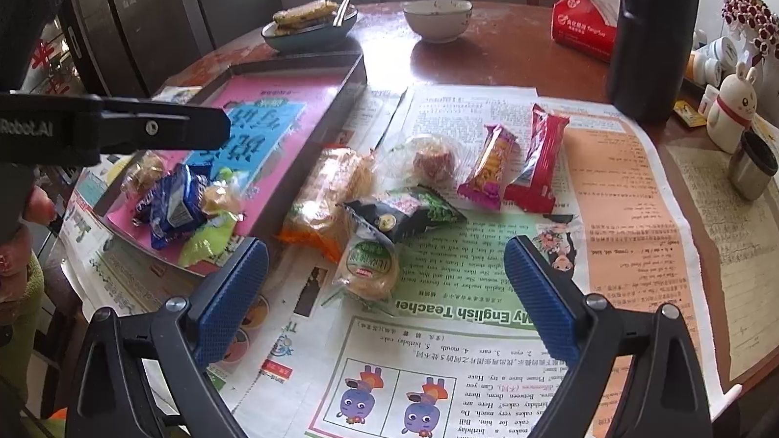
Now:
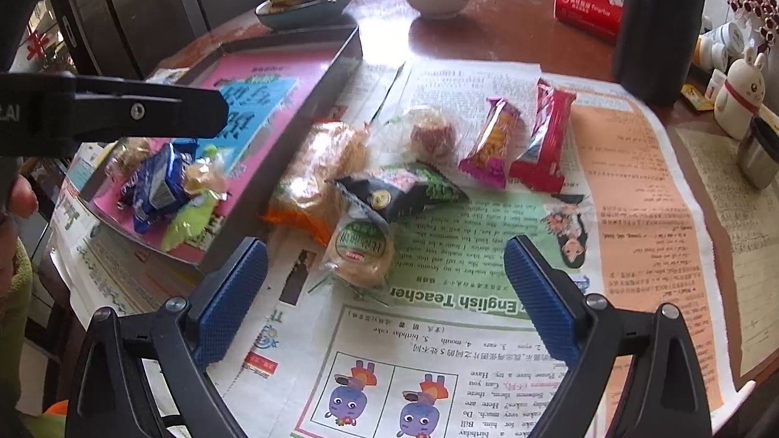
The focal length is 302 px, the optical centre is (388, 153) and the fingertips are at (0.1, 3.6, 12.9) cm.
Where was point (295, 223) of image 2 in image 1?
[307, 242]
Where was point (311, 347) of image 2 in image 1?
[324, 354]
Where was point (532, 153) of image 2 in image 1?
[525, 177]
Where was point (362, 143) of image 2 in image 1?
[369, 169]
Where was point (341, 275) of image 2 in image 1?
[352, 290]
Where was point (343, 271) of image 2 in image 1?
[353, 286]
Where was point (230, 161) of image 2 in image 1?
[244, 183]
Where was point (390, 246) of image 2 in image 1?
[396, 264]
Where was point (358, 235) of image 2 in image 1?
[367, 254]
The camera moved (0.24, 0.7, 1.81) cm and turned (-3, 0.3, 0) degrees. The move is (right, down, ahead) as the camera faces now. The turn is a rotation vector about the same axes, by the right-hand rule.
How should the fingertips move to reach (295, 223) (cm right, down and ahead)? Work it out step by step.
Same point in image 1: (307, 242)
Lens distortion: too large to triangulate
Depth ≈ 17.2 cm
Right of the camera ≈ -5.6 cm
Down from the camera ≈ 4.2 cm
From the fingertips = (right, down, depth) − fingertips = (-5.6, 4.2, 17.2) − (0.1, 3.6, 12.9) = (-5.7, 0.6, 4.3) cm
Would the fingertips close on that exact spot? no
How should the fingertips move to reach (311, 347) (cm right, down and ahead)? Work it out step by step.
Same point in image 1: (324, 354)
Lens distortion: too large to triangulate
Depth ≈ 12.9 cm
Right of the camera ≈ -4.0 cm
Down from the camera ≈ 10.0 cm
From the fingertips = (right, down, depth) − fingertips = (-4.0, 10.0, 12.9) − (0.1, 3.6, 12.9) = (-4.1, 6.4, 0.0) cm
Would the fingertips close on that exact spot? no
